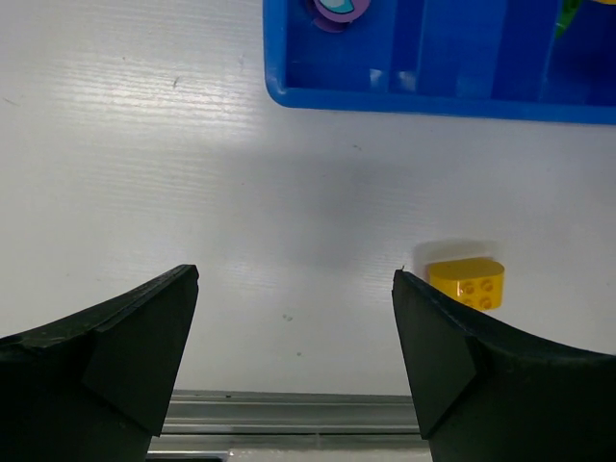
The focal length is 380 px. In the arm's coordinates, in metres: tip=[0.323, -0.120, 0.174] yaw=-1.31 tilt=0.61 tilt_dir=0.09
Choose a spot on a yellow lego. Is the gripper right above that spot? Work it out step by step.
Yellow lego: at (474, 281)
Where the gripper would land: (278, 199)
Gap right in the picture ≈ 0.154 m
Gap up in the picture ≈ -0.063 m
Picture right, in the arm's axes = (cos(yaw), sin(yaw)) = (cos(-1.31), sin(-1.31)) = (0.258, -0.966)
Picture up, in the arm's axes = (-sin(yaw), cos(yaw)) = (0.966, 0.258)
Move = gap right * picture right + gap up * picture up = 0.154 * (0.258, -0.966) + (-0.063) * (0.966, 0.258) = (-0.021, -0.165) m
Target = tip + move = (0.323, -0.120) + (-0.021, -0.165) = (0.302, -0.285) m
Length of the move = sqrt((-0.021)^2 + (-0.165)^2) = 0.166 m
Lined up (within 0.02 m)? 0.166 >= 0.02, so no
